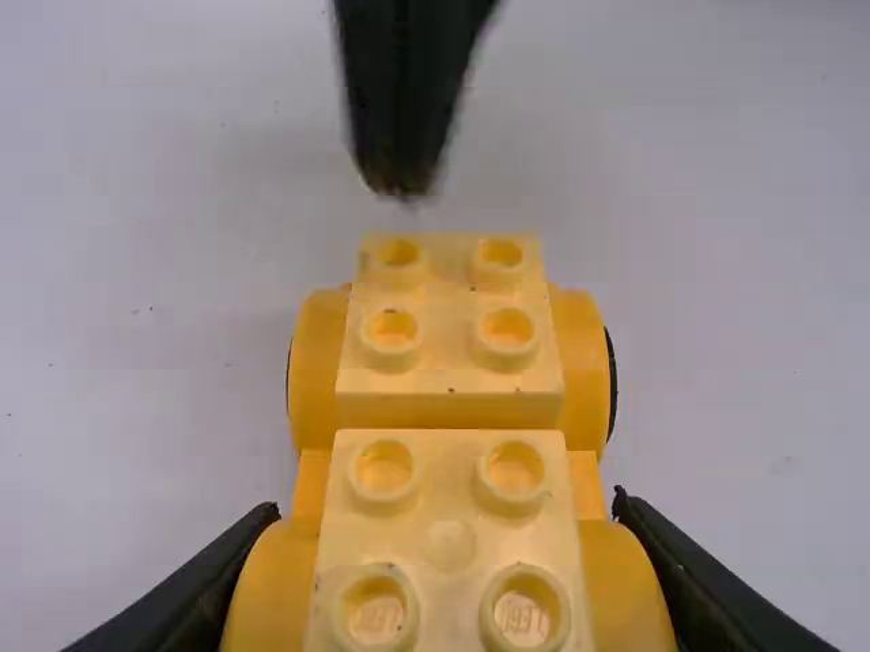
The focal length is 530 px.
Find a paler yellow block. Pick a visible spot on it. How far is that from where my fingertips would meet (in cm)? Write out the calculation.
Where the fingertips would meet: at (449, 523), depth ≈ 9.5 cm
Paler yellow block: at (449, 550), depth ≈ 6.1 cm
Ahead = object depth - fingertip depth = 6.1 - 9.5 = -3.4 cm
Right of the fingertips ≈ 0.0 cm
Down from the fingertips ≈ -0.9 cm
Straight-line distance = sqrt(ahead^2 + right^2 + down^2) = sqrt((-3.4)^2 + 0.0^2 + (-0.9)^2) = 3.5 cm
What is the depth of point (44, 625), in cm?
9.2
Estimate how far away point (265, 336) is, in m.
0.132
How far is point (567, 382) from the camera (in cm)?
8.6
